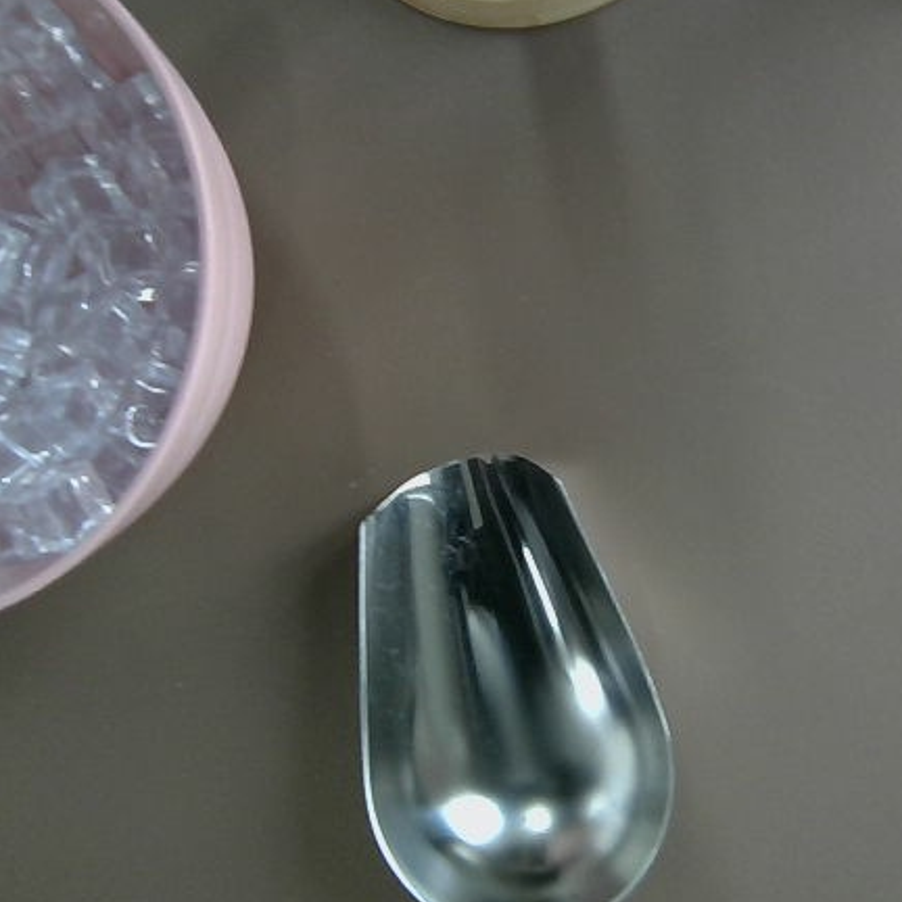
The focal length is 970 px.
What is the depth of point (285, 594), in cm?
35.0
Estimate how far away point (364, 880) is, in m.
0.35
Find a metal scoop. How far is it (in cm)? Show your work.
Location: (516, 744)
Opposite edges: (362, 690), (650, 679)
Span in pixels = √((650 − 362)² + (690 − 679)²) = 288 px
True span ≈ 9.4 cm
Distance from the camera = focal length × true span ÷ span in pixels = 970 × 9.4 ÷ 288 = 31.7 cm
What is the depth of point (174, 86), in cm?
24.9
